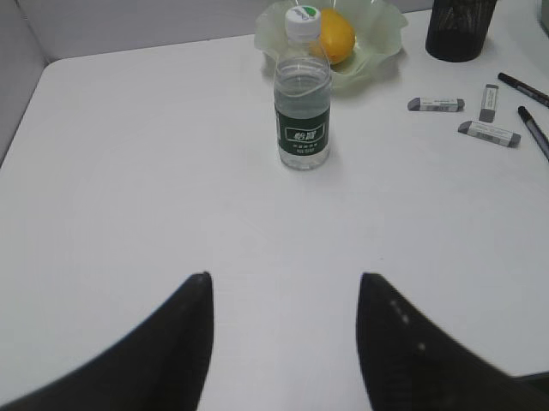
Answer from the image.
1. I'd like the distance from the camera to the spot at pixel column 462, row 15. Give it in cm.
56 cm.
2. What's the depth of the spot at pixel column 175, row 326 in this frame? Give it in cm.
9 cm.
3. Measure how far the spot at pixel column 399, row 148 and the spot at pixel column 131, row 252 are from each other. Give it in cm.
32 cm.
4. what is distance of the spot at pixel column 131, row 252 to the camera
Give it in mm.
424 mm.
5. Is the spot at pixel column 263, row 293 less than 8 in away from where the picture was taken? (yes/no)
No.
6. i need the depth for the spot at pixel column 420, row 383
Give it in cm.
7 cm.
